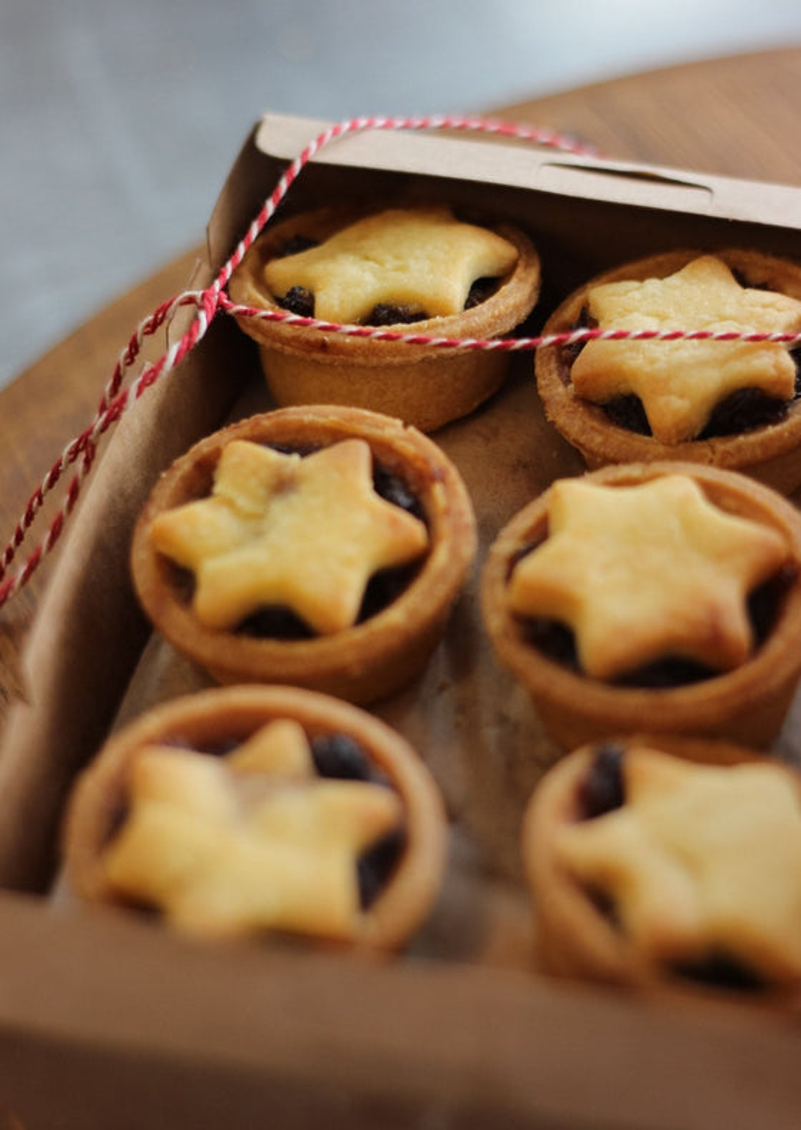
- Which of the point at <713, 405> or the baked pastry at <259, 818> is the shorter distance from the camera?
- The baked pastry at <259, 818>
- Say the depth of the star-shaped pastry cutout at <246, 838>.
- 32.9 centimeters
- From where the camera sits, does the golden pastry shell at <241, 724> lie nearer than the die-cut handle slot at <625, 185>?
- Yes
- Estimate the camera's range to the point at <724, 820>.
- 32.8 centimeters
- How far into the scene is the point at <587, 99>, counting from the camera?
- 53.5 centimeters
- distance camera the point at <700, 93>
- 53.7 centimeters
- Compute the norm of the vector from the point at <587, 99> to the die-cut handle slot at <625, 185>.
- 10.4 centimeters
